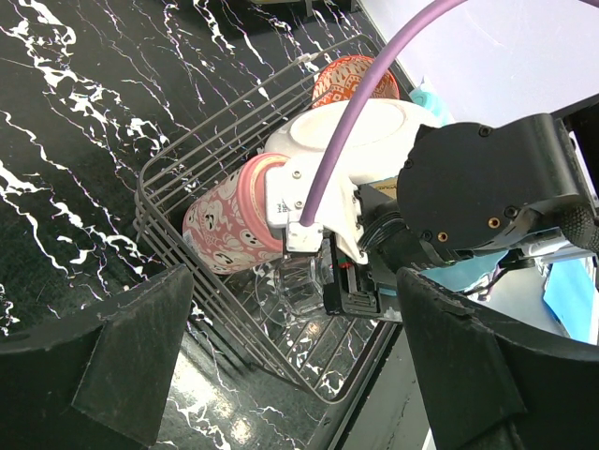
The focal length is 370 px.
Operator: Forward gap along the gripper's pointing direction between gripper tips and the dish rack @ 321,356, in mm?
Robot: 89 millimeters
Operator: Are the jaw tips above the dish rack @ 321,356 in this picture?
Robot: yes
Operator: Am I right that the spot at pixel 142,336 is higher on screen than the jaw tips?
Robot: no
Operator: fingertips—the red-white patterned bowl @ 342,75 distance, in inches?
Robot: 16.9 inches
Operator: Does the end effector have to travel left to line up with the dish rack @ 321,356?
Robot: no
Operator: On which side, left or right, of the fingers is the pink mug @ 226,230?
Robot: left
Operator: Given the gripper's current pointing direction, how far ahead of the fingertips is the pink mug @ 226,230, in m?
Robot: 0.112 meters
